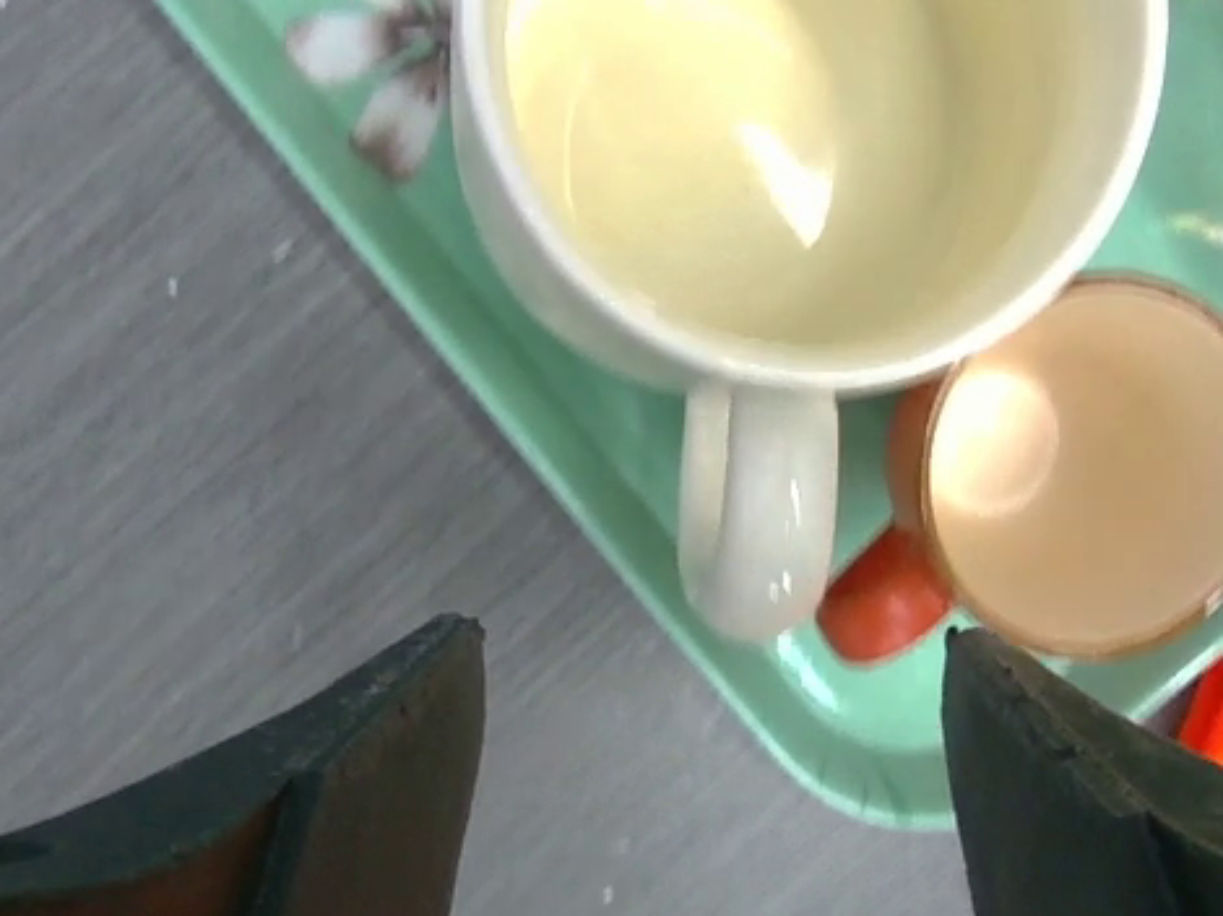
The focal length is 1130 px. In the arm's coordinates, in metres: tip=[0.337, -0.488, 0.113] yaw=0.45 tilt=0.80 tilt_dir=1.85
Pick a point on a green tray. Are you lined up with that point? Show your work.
Green tray: pixel (1221, 227)
Spot straight below the gripper: (685, 610)
Offset right in the picture: about 0.124 m
Offset up in the picture: about 0.070 m
Picture right, in the arm's axes = (cos(yaw), sin(yaw)) = (cos(0.45), sin(0.45)) = (0.900, 0.435)
Picture up, in the arm's axes = (-sin(yaw), cos(yaw)) = (-0.435, 0.900)
Move = offset right * picture right + offset up * picture up = 0.124 * (0.900, 0.435) + 0.070 * (-0.435, 0.900) = (0.081, 0.117) m
New position = tip + move = (0.337, -0.488) + (0.081, 0.117) = (0.418, -0.371) m
Distance to move = sqrt(0.081^2 + 0.117^2) = 0.142 m
Lined up (within 0.02 m)? 0.142 >= 0.02, so no
